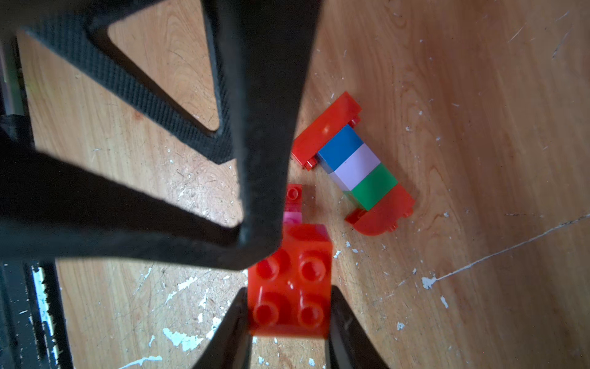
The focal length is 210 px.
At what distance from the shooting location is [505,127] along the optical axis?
18.7 cm

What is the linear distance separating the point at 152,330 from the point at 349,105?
26.4 cm

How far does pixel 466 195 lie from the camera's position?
186 millimetres

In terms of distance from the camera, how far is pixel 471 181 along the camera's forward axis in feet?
0.612

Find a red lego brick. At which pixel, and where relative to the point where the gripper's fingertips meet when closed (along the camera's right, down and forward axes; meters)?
[291, 288], offset (0.000, -0.015, -0.023)

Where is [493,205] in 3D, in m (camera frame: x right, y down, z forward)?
(0.184, 0.022, 0.185)

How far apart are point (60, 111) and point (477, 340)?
1.486 feet

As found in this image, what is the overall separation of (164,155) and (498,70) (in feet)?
1.068

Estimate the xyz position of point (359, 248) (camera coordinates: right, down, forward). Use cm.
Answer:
(6.5, 5.9, 19.1)

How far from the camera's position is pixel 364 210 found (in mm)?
164

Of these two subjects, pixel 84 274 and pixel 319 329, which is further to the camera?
pixel 84 274

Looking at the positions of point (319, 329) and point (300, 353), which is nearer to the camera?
point (319, 329)

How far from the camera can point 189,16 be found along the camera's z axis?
212mm

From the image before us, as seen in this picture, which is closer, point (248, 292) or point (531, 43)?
point (248, 292)

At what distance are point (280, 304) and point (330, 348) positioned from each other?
21mm

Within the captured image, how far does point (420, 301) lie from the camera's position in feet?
0.608

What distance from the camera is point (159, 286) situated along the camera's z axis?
20.0 centimetres

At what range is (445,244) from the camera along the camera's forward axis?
186mm
